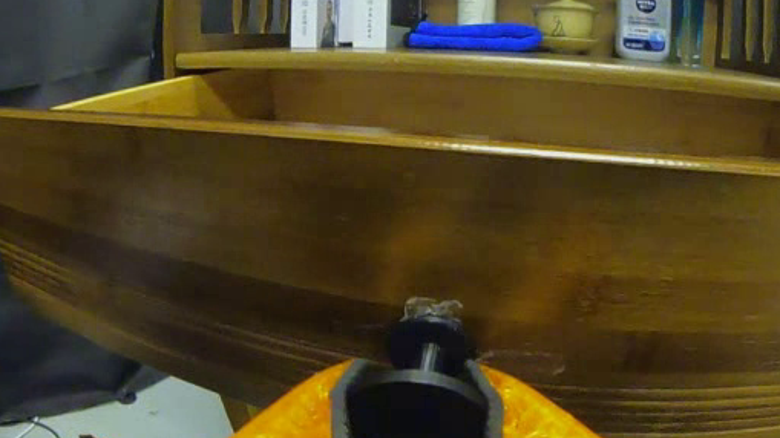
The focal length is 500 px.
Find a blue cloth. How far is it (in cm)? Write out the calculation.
Position in the image: (474, 35)
Edge pixels: (408, 36), (543, 39)
Size in pixels = sqrt((543 - 408)^2 + (39 - 36)^2) = 135 px
Actual size: about 13.8 cm
Distance from the camera = focal length * actual size / size in pixels = 500 * 13.8 / 135 = 51.1 cm
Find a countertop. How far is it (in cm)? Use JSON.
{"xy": [736, 83], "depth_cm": 28.8}
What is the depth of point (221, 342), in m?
0.179
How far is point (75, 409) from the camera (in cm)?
85.0
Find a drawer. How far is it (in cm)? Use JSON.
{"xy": [509, 259], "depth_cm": 14.6}
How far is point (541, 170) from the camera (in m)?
0.137
